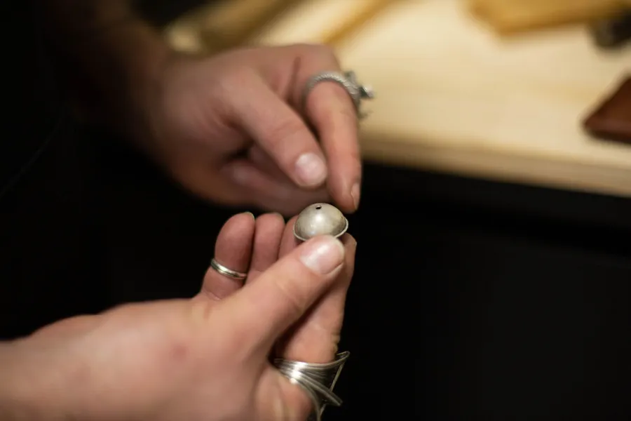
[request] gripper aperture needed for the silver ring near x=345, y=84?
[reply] ~20 mm
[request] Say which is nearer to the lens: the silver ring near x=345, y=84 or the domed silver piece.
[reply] the domed silver piece
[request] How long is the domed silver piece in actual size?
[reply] ~20 mm
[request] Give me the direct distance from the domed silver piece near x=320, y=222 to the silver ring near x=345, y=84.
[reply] ~88 mm
